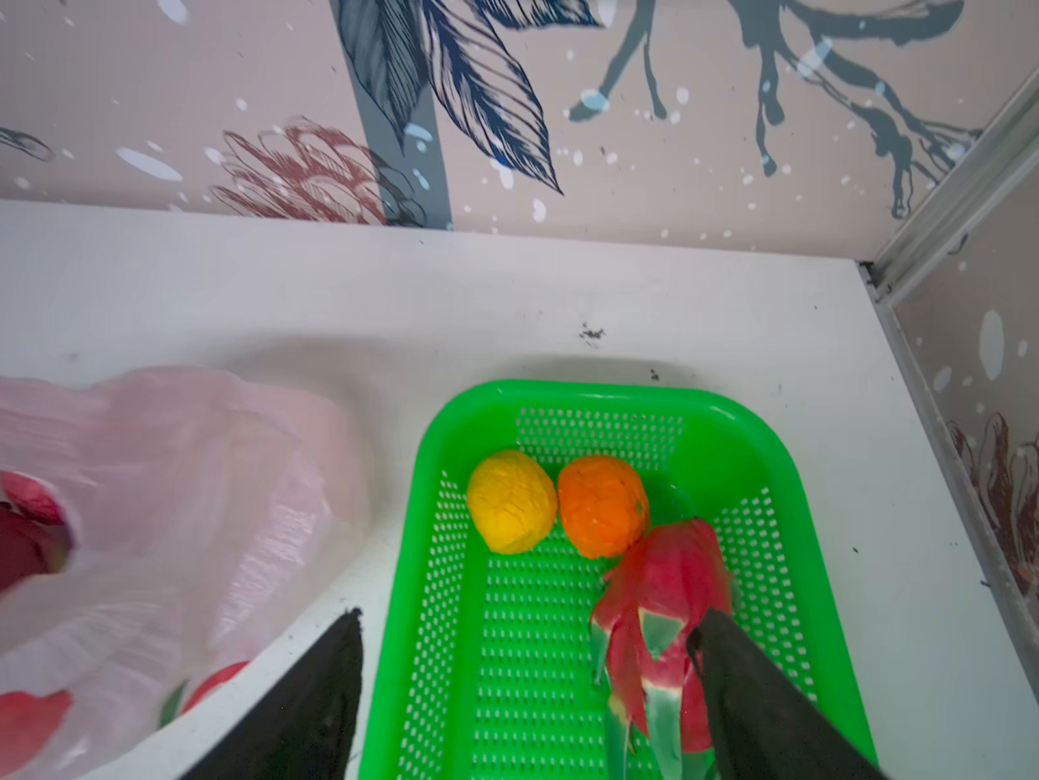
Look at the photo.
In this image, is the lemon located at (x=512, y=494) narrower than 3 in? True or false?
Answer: True.
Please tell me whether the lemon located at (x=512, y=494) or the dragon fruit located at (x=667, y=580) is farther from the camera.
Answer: The lemon.
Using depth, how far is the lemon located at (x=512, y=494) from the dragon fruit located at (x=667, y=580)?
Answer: 0.116 m.
